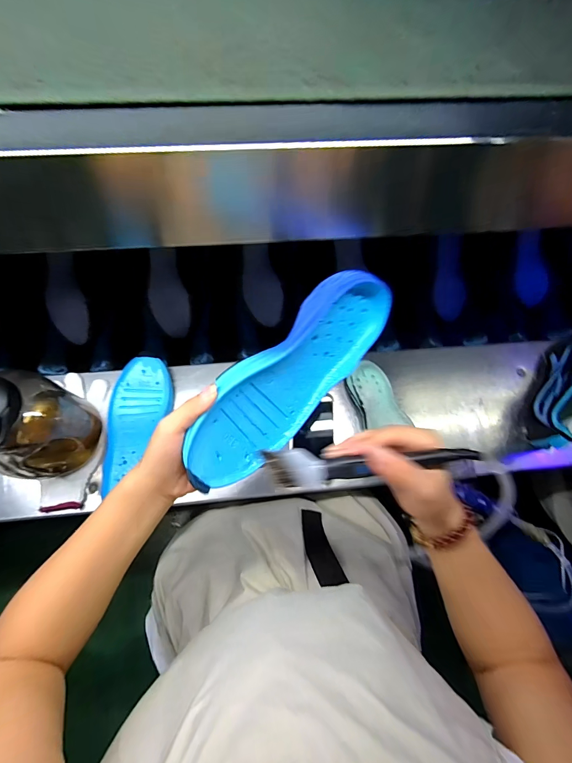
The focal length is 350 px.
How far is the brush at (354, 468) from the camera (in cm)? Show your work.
Edges: (263, 458), (480, 458)
Physical span across the line of sight ≈ 17.5 cm
Span in the image = 480 - 263 = 217 px
Distance from the camera = focal length × physical span / span in the image = 350 × 17.5 / 217 = 28.2 cm
